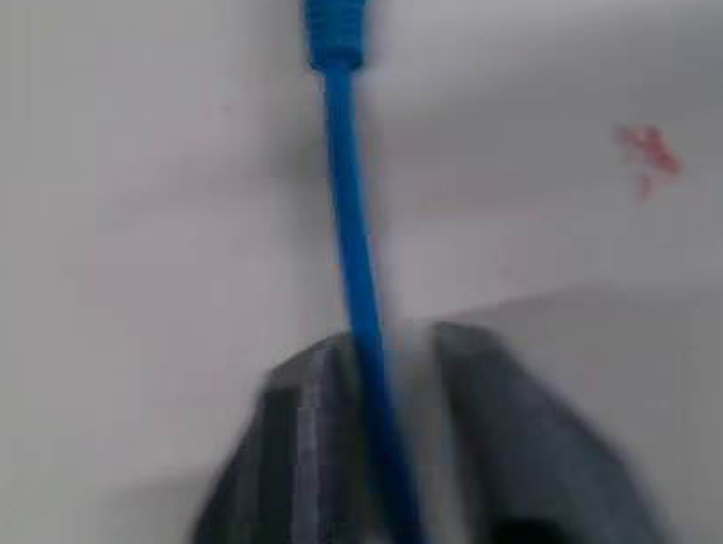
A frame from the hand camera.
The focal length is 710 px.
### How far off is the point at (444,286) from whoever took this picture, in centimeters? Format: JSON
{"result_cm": 11.0}

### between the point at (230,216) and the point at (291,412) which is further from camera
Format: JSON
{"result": "point at (230,216)"}

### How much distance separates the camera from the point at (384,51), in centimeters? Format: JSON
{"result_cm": 11.9}

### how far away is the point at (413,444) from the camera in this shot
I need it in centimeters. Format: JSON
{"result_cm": 9.4}

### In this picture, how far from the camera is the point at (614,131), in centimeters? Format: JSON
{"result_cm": 11.6}

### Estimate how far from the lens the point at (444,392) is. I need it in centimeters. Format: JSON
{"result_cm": 8.4}

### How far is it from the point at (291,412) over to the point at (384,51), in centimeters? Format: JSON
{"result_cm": 6.7}

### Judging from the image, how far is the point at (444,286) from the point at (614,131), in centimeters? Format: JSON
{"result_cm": 3.7}

